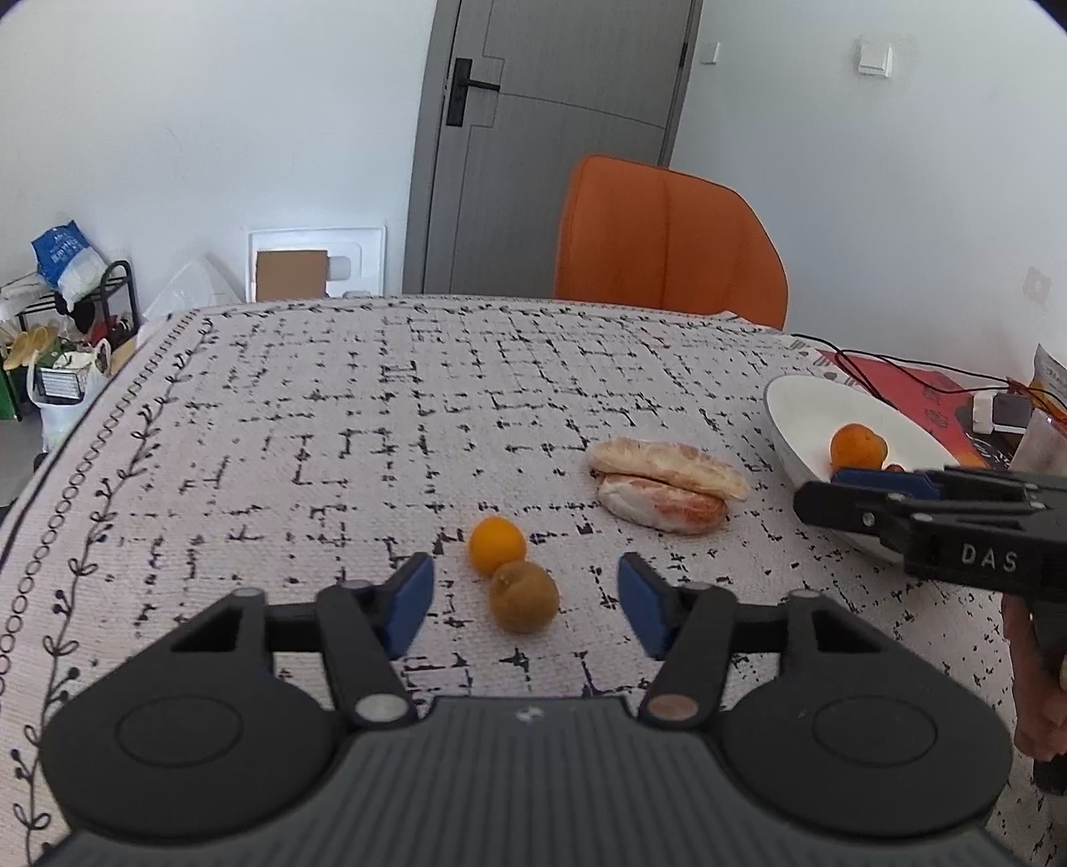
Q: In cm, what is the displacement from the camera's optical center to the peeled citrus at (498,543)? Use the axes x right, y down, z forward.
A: -1.3, 3.9, 19.8
